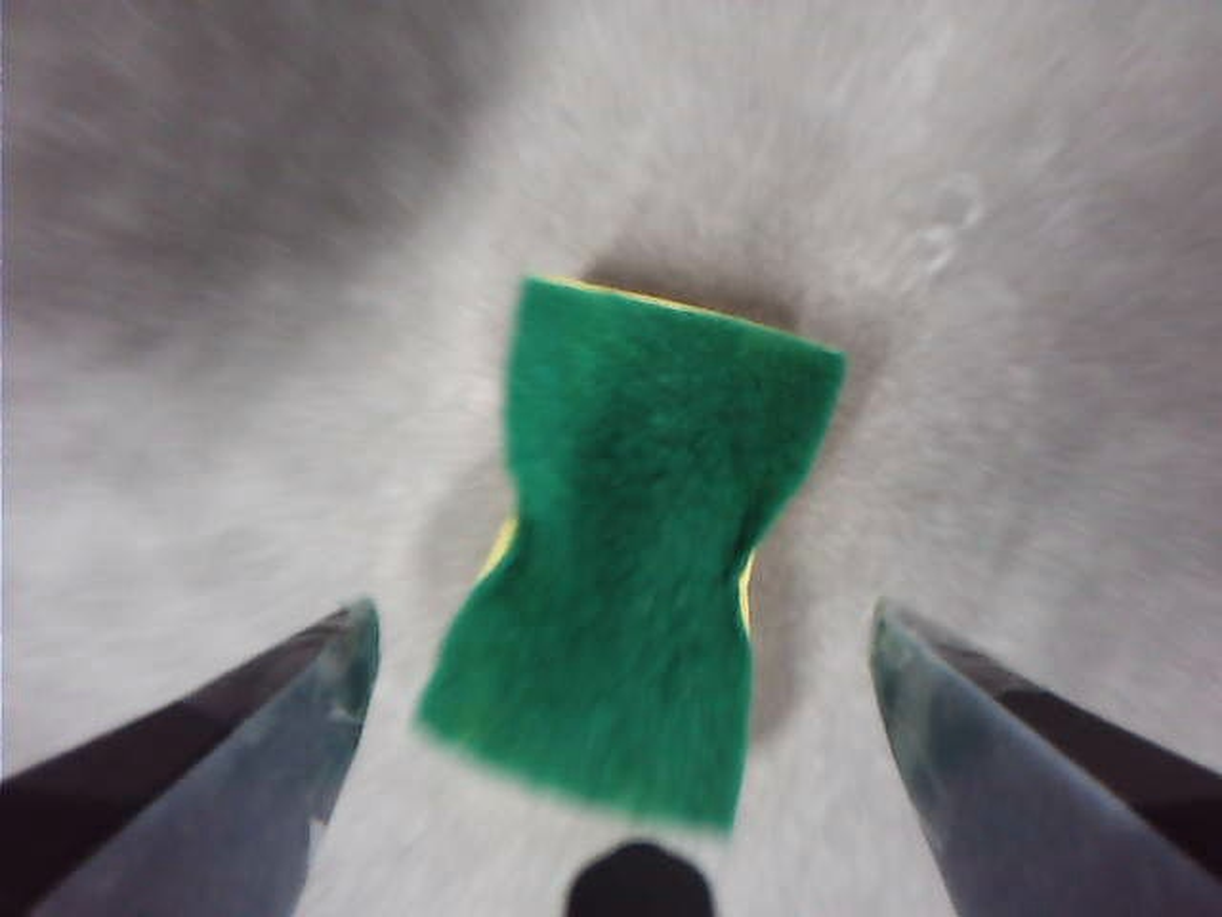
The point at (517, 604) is 3.1 cm above the work surface.
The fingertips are 7.1 cm off the work surface.
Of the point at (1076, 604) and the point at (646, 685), the point at (1076, 604) is lower.
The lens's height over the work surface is 20.4 cm.
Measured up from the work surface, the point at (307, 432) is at 0.0 cm.
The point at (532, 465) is 2.9 cm above the work surface.
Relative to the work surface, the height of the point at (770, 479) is 3.2 cm.
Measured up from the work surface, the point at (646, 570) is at 3.7 cm.
